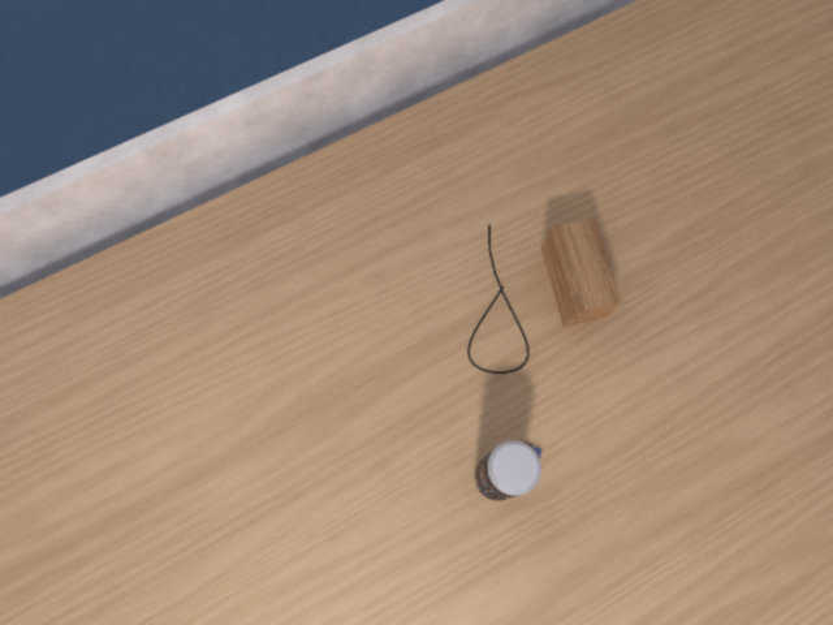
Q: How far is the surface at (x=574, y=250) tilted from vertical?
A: 90°
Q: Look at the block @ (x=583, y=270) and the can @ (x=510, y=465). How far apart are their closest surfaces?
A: 176 mm
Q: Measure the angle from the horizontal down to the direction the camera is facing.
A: 73°
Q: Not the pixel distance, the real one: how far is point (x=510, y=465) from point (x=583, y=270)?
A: 262 mm
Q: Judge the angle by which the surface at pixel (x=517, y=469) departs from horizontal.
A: 0°
